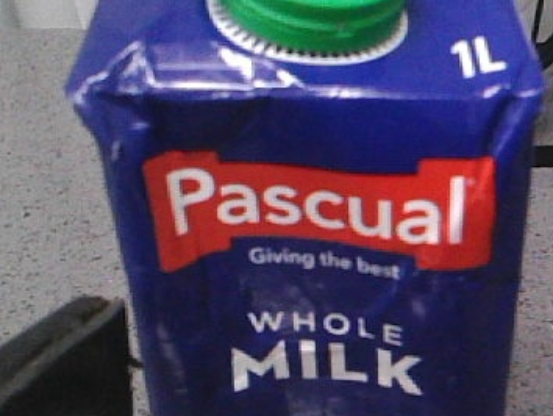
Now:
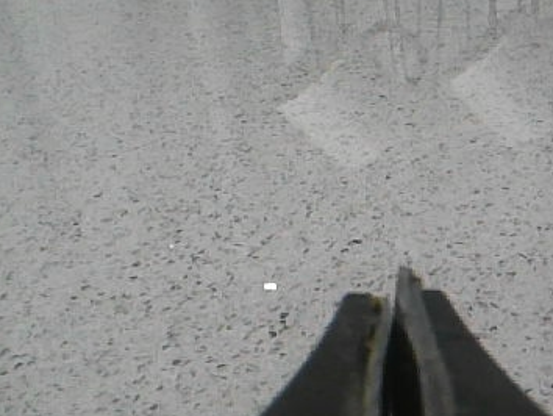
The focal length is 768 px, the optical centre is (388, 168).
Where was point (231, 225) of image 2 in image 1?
out of view
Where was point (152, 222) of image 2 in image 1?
out of view
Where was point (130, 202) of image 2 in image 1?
out of view
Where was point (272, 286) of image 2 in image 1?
out of view
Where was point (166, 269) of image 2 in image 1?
out of view
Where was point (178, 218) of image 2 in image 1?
out of view
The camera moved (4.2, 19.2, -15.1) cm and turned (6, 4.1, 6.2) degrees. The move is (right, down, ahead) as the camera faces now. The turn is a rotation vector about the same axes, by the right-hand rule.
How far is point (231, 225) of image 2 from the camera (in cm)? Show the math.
Same point in image 1: out of view, so can't triangulate
Estimated depth ≈ 27.2 cm
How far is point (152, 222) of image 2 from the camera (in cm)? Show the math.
Same point in image 1: out of view, so can't triangulate
Estimated depth ≈ 27.7 cm
